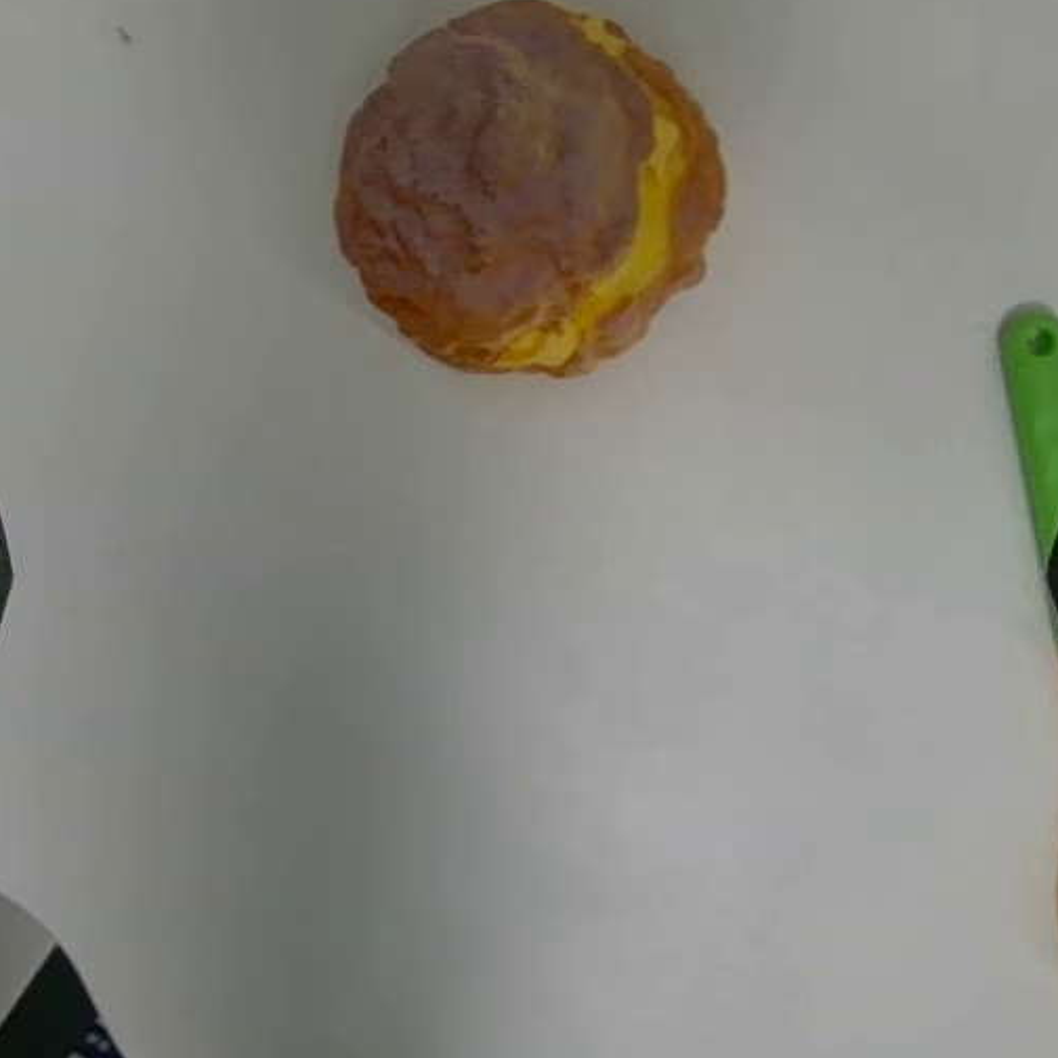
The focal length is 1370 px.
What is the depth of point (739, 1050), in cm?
34.9
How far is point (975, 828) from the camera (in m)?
0.332
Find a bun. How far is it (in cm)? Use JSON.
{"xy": [530, 187], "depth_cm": 25.1}
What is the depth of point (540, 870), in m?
0.343
